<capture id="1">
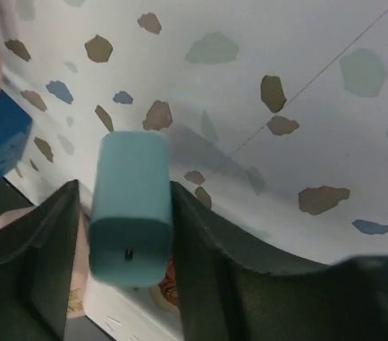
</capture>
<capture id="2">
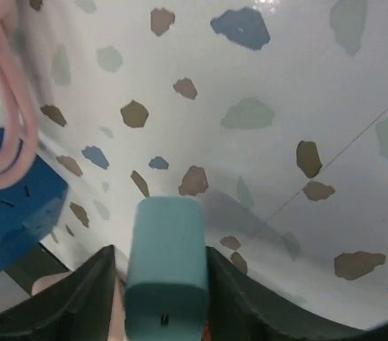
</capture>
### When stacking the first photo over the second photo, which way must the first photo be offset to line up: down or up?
Down.

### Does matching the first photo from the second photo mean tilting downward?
Yes.

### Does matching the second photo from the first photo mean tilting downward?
No.

